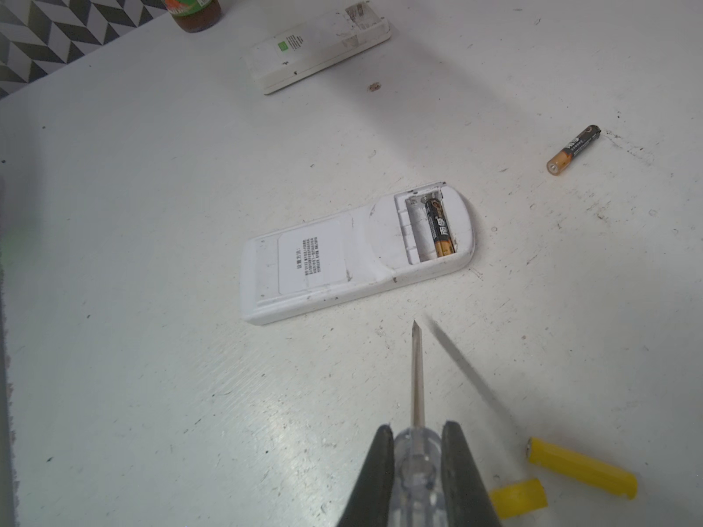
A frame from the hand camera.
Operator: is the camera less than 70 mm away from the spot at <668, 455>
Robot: Nope
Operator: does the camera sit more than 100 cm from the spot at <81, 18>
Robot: Nope
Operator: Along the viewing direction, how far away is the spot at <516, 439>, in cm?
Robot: Its depth is about 12.3 cm.
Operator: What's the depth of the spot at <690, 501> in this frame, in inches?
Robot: Depth: 3.6 in.
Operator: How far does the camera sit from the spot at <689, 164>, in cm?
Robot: The camera is 15.4 cm from the spot at <689, 164>.
